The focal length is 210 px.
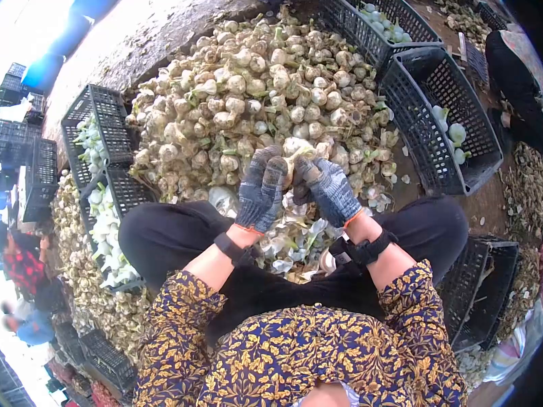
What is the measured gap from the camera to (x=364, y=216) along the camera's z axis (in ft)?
0.914

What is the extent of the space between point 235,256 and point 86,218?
2.671 feet

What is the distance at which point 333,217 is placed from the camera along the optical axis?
11.44 inches

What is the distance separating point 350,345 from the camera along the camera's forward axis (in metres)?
0.201

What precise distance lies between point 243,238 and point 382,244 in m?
0.207

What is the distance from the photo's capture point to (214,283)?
11.27 inches

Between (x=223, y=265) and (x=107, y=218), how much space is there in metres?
0.592

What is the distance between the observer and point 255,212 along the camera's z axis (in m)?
0.300

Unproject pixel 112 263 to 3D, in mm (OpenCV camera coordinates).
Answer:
(-618, 238, 620)

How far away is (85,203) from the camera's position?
62.4 centimetres

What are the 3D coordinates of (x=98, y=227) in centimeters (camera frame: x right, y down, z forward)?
(-66.9, 9.7, 60.2)

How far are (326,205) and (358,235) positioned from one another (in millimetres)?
66

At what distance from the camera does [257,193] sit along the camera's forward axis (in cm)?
29.8

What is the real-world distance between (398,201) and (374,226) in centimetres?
48.0

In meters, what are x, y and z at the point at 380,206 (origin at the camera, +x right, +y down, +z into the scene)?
(0.375, 0.009, 0.648)

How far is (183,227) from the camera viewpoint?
34.4 cm

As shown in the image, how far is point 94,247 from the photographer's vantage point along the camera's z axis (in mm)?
605
